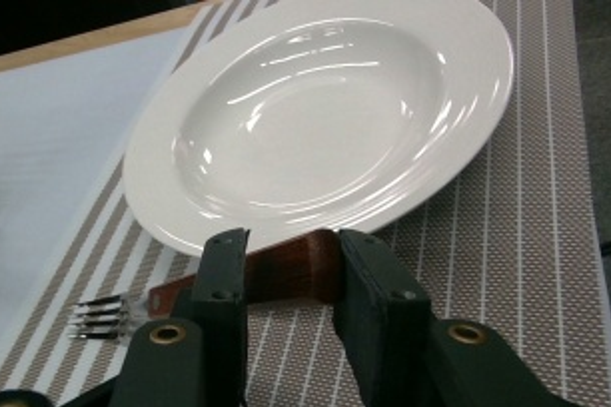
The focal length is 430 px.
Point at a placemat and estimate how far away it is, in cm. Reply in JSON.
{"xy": [516, 262], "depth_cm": 17.8}
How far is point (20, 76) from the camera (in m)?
0.52
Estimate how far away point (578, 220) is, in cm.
17.8
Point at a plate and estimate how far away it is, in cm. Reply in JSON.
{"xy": [314, 120], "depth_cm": 26.2}
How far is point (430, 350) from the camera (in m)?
0.07
